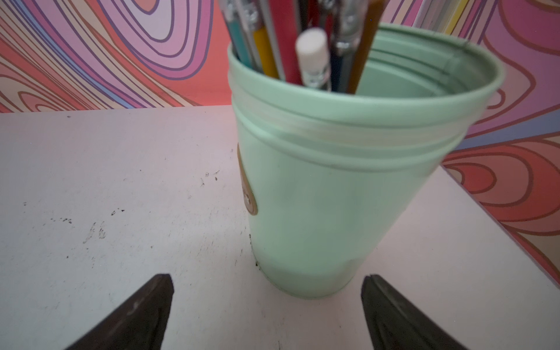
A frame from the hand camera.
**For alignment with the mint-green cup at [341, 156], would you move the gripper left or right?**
Right.

